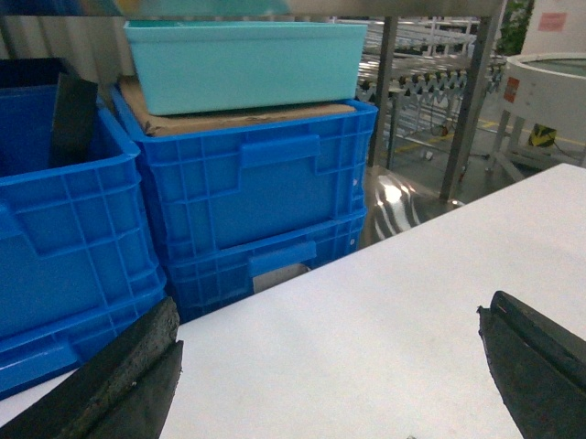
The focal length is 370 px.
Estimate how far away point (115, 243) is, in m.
0.361
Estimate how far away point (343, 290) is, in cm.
49.2
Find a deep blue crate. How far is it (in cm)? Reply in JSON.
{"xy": [229, 187], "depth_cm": 44.3}
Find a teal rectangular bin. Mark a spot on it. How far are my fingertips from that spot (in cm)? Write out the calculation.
Where the fingertips would meet: pixel (333, 312), depth ≈ 10.0 cm
Teal rectangular bin: pixel (196, 66), depth ≈ 44.3 cm
Forward = object depth − fingertip depth = 44.3 − 10.0 = 34.3 cm
Right of the fingertips ≈ -13.5 cm
Down from the fingertips ≈ -21.8 cm
Total distance = √(forward² + right² + down²) = √(34.3² + (-13.5)² + (-21.8)²) = 42.8 cm
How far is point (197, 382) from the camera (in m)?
0.367
